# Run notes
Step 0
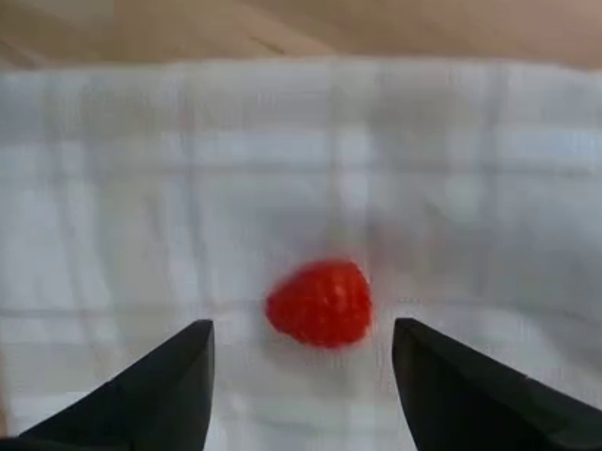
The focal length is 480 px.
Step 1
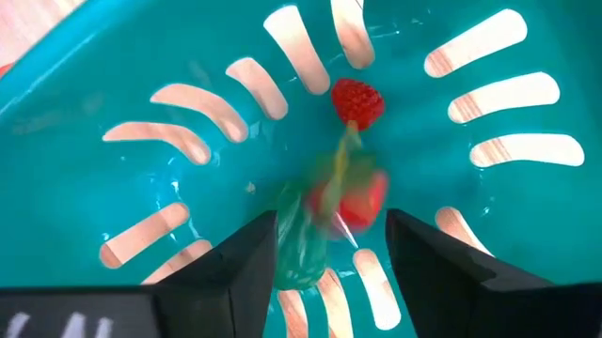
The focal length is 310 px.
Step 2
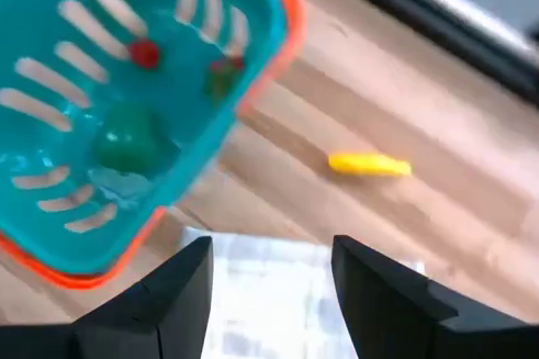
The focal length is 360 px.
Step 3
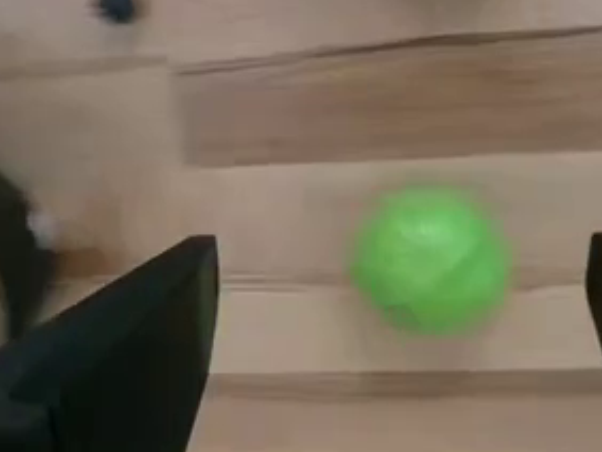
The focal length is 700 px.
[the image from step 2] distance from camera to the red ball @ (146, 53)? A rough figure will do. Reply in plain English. Along the camera's viewing axis, the red ball @ (146, 53) is 29 centimeters out.
